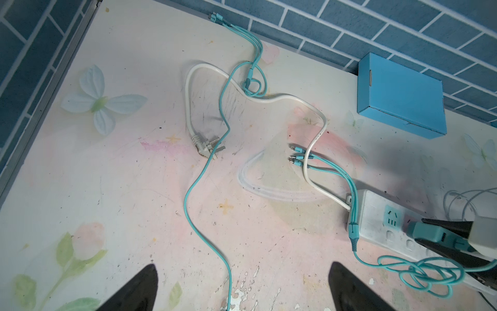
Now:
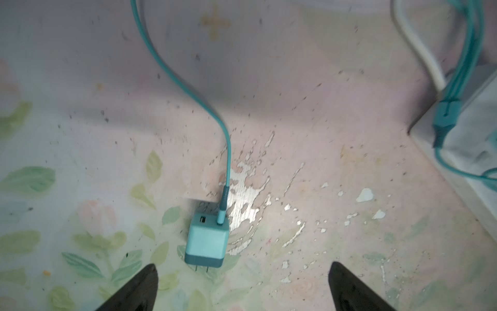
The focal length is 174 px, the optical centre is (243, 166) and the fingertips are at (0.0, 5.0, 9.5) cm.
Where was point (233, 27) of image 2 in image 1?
[235, 208]
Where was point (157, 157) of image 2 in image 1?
[179, 287]
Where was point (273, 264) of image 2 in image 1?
out of view
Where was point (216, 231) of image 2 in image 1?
out of view
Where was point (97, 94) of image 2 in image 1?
[151, 244]
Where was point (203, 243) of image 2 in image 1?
out of view
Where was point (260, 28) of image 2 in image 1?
[249, 209]
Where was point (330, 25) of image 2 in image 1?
[284, 207]
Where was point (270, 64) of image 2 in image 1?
[254, 226]
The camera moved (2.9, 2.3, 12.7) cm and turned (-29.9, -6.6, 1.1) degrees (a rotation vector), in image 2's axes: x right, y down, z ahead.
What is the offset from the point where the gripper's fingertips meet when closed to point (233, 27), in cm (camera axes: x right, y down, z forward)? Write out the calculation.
In image 1: (235, 208)
Lens distortion: small, but non-square pixels can throw off triangulation
Estimated depth ~ 14.5 cm
Right of the camera ~ -0.8 cm
Down from the camera ~ -10.9 cm
From the fingertips = (right, down, depth) - fingertips = (-0.8, -10.9, 14.5) - (0.0, 5.0, 9.5) = (-0.8, -15.9, 5.0) cm
Between the fingers? no
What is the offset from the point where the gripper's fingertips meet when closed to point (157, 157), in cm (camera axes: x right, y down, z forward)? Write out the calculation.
In image 1: (179, 287)
Lens distortion: small
Without the rotation = (179, 287) rotated by (29.9, 6.6, -1.1) degrees = (211, 180)
Disparity in x = 211 - 157 = 54 px
Pixels from centre = 211 - 243 = -32 px
Depth = (focal length * move right - pixels from centre * move ahead) / disparity = (174 * 2.9 - (-32) * 12.7) / 54 = (504.6 - (-406.4)) / 54 = 911 / 54 = 16.9 cm
Right of the camera = (x - centre x) * depth / focal length = (157 - 243) * 16.9 / 174 = -8.4 cm
Down from the camera = (y - centre y) * depth / focal length = (157 - 166) * 16.9 / 174 = -0.9 cm
From the fingertips = (right, down, depth) - fingertips = (-8.4, -0.9, 16.9) - (0.0, 5.0, 9.5) = (-8.4, -5.9, 7.4) cm
Between the fingers? no
